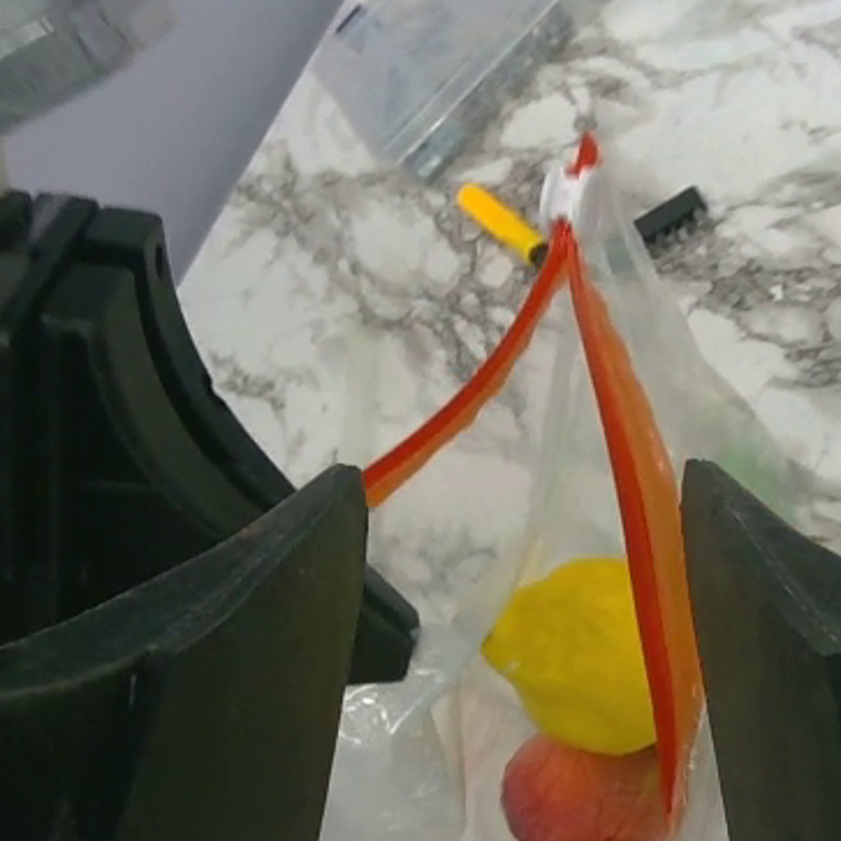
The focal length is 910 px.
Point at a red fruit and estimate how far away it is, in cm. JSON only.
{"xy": [584, 812], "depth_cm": 32.8}
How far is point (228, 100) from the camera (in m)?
0.74
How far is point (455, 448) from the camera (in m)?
0.50
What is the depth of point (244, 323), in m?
0.64
